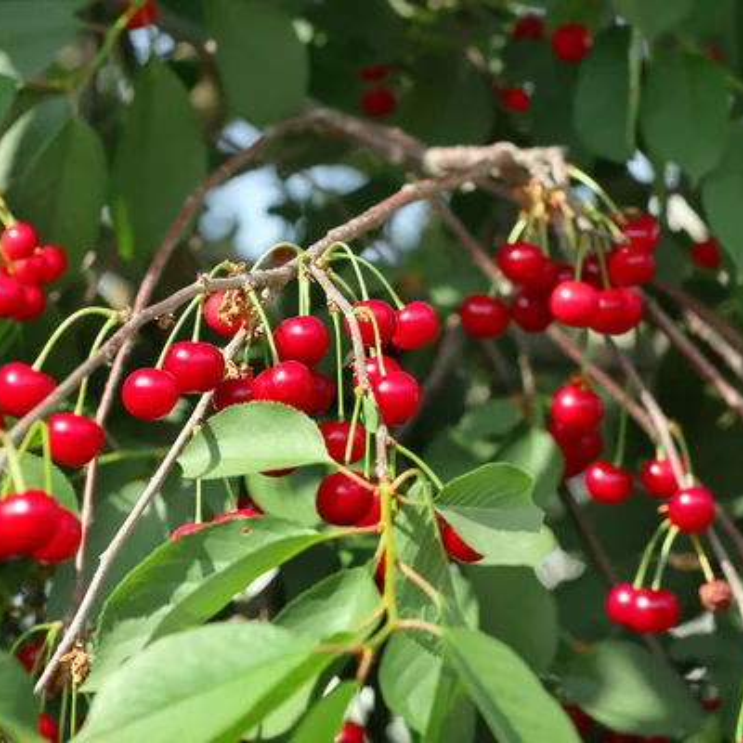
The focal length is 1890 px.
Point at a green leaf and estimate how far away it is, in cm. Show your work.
Position in the image: (190, 584)
Edge pixels: (84, 688), (296, 524)
Size in the image = √((296 − 84)² + (688 − 524)²) = 268 px
Real size ≈ 6.8 cm
Depth = focal length × real size / size in the image = 1890 × 6.8 / 268 = 48.0 cm
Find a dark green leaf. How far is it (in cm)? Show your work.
Position in the image: (155, 160)
Edge pixels: (140, 257), (169, 69)
Size in the image = √((169 − 140)² + (257 − 69)²) = 190 px
Real size ≈ 7.7 cm
Depth = focal length × real size / size in the image = 1890 × 7.7 / 190 = 76.6 cm
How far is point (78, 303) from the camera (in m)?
0.809
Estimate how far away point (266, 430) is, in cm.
49.5
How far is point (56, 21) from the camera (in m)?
0.726
